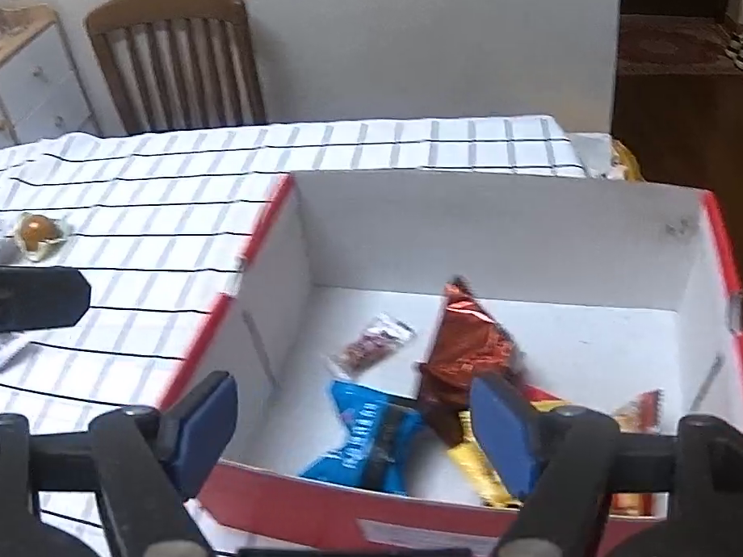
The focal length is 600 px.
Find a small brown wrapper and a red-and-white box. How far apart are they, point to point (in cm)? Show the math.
Small brown wrapper: pixel (469, 343), depth ≈ 32.7 cm
Red-and-white box: pixel (612, 285), depth ≈ 38.8 cm
Gap across the image ≈ 11.7 cm
Depth gap = 38.8 - 32.7 = 6.1 cm
Straight-line distance = √(gap across the image² + depth gap²) = √(11.7² + 6.1²) = 13.2 cm
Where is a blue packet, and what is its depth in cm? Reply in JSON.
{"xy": [379, 424], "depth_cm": 31.3}
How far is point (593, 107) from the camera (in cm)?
130.9
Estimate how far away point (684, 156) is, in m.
1.77
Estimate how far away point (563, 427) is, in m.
0.09
